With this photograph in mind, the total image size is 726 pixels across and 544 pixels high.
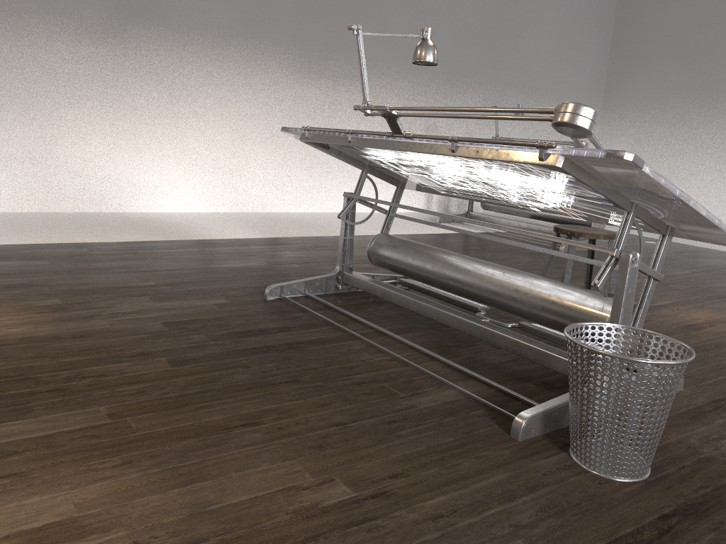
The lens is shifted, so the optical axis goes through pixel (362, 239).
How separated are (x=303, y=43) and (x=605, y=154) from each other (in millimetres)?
5544

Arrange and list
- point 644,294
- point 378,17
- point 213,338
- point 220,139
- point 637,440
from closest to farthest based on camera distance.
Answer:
point 637,440, point 644,294, point 213,338, point 220,139, point 378,17

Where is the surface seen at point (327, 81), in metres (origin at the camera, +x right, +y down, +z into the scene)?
(-0.40, -1.79, 7.10)

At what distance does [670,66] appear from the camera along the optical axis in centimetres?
917

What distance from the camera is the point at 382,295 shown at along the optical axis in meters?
3.25

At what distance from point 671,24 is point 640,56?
0.60 m

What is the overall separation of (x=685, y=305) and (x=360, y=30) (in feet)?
9.46

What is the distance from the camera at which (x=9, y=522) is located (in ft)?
4.47

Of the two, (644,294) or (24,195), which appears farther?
(24,195)

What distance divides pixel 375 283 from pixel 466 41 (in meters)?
5.78

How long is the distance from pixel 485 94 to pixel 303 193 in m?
3.08

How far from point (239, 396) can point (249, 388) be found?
7 cm

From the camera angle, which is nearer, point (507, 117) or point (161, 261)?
point (507, 117)

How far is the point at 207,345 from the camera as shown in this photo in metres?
2.57

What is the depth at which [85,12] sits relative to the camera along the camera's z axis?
5.56 meters

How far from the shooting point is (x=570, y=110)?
5.65ft

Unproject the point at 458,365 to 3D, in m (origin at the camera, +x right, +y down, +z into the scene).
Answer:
(0.38, 0.51, 2.52)

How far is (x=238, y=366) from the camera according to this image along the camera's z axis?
236 cm

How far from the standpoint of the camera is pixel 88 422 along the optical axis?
6.04ft

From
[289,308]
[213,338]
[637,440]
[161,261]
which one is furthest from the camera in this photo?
[161,261]

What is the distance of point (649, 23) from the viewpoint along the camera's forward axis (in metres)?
9.42

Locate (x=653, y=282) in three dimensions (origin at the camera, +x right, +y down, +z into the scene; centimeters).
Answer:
(109, 16, 235)

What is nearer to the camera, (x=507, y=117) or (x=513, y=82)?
(x=507, y=117)
